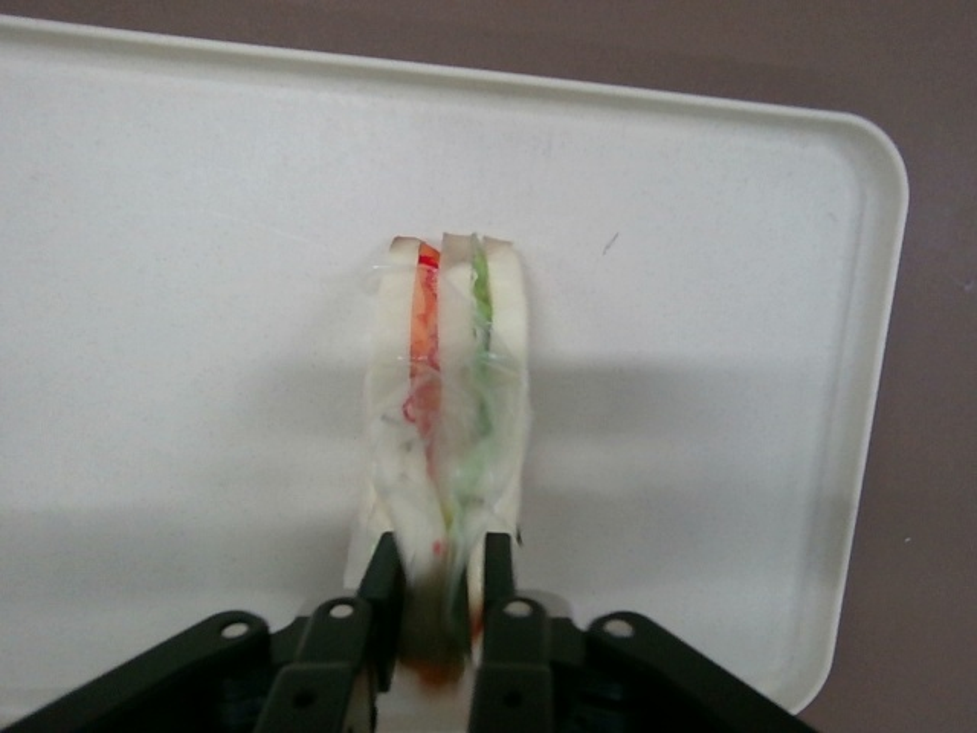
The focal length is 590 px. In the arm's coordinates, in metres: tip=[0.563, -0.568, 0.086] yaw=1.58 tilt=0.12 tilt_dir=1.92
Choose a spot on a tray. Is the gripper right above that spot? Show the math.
Tray: pixel (205, 194)
Spot straight below the gripper: (448, 564)
Error right in the picture ≈ -0.083 m
Error up in the picture ≈ 0.112 m
Picture right, in the arm's axes = (cos(yaw), sin(yaw)) = (cos(1.58), sin(1.58)) = (-0.009, 1.000)
Picture up, in the arm's axes = (-sin(yaw), cos(yaw)) = (-1.000, -0.009)
Move = error right · picture right + error up · picture up = -0.083 · (-0.009, 1.000) + 0.112 · (-1.000, -0.009) = (-0.111, -0.084) m
Target = tip + move = (0.563, -0.568) + (-0.111, -0.084) = (0.452, -0.652) m
Length of the move = √((-0.111)² + (-0.084)²) = 0.139 m
Lined up (within 0.02 m)? 0.139 ≥ 0.02, so no
